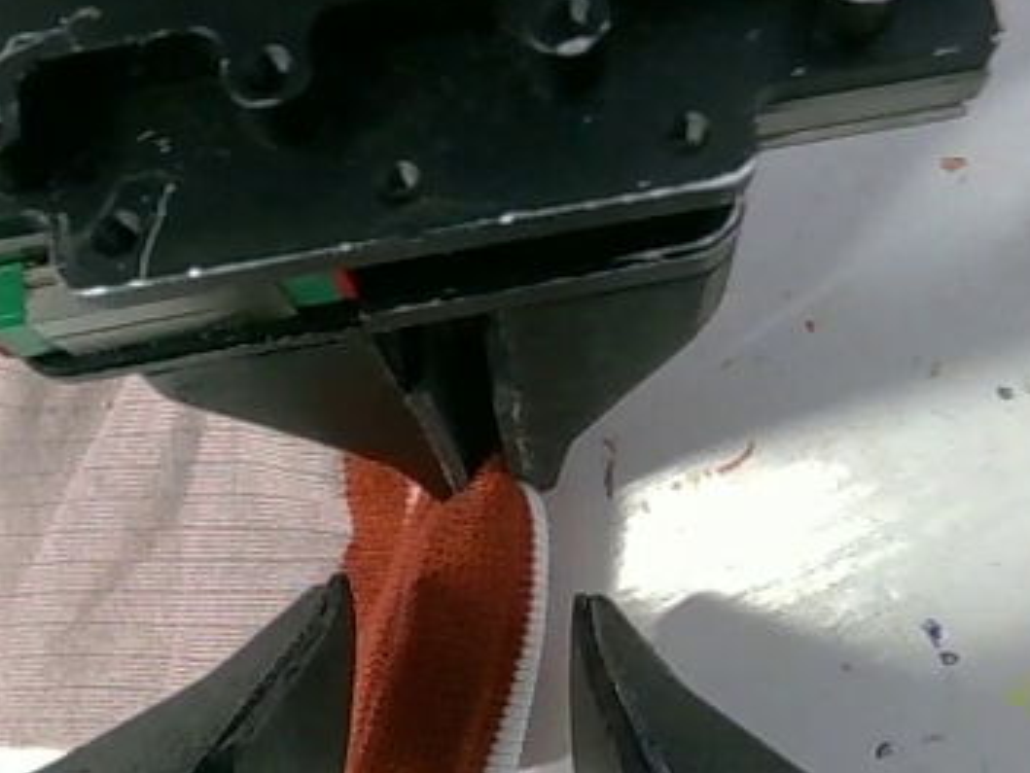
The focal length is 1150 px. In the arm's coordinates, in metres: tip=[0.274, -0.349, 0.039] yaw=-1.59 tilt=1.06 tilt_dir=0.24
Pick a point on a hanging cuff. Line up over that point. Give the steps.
Hanging cuff: pixel (439, 651)
Spot straight below the gripper: (491, 615)
Error right in the image ≈ -0.008 m
Error up in the image ≈ -0.005 m
Image right, in the arm's axes = (cos(yaw), sin(yaw)) = (cos(-1.59), sin(-1.59)) = (-0.019, -1.000)
Image up, in the arm's axes = (-sin(yaw), cos(yaw)) = (1.000, -0.019)
Move = error right × image right + error up × image up = -0.008 × (-0.019, -1.000) + (-0.005) × (1.000, -0.019) = (-0.005, 0.008) m
New position = tip + move = (0.274, -0.349) + (-0.005, 0.008) = (0.269, -0.341) m
Length of the move = √((-0.005)² + 0.008²) = 0.009 m
Already lined up (within 0.02 m)? 0.009 < 0.02, so yes
